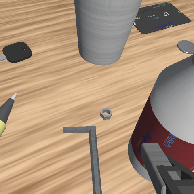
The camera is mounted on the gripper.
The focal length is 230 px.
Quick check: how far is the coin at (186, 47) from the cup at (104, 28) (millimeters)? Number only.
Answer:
129
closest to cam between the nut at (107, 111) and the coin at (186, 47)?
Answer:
nut
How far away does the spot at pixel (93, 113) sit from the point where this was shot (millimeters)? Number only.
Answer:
209
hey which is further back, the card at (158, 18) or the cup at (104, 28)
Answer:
card
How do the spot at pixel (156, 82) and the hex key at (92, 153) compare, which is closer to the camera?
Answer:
spot at pixel (156, 82)
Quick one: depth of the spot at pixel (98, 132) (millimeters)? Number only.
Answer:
197
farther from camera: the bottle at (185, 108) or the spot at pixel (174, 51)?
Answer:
spot at pixel (174, 51)
